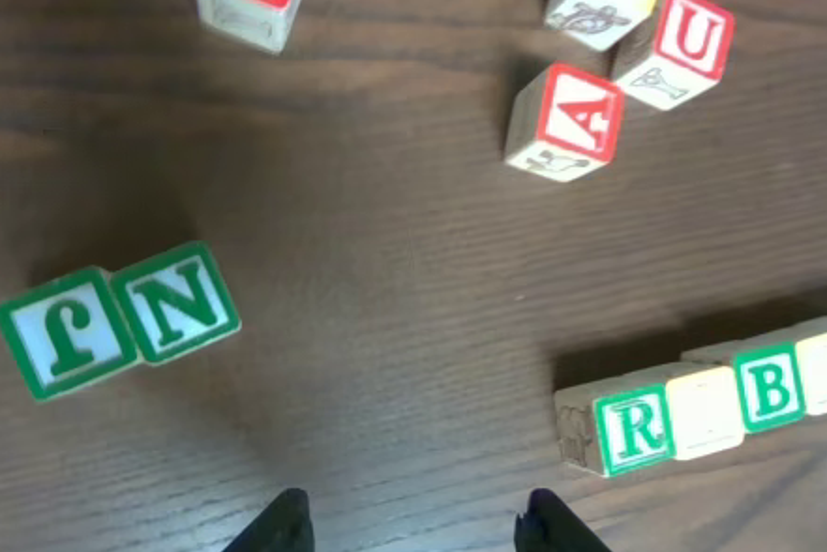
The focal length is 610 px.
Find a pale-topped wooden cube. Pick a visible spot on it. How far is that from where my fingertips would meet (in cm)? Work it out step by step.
Where the fingertips would meet: at (404, 525), depth ≈ 9.5 cm
Pale-topped wooden cube: at (597, 10), depth ≈ 22.6 cm
Forward = object depth − fingertip depth = 22.6 − 9.5 = 13.1 cm
Right of the fingertips ≈ 7.0 cm
Down from the fingertips ≈ -14.5 cm
Straight-line distance = √(forward² + right² + down²) = √(13.1² + 7.0² + (-14.5)²) = 20.8 cm
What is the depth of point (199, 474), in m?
0.207
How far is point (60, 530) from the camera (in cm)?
19.5
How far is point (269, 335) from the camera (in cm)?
21.4
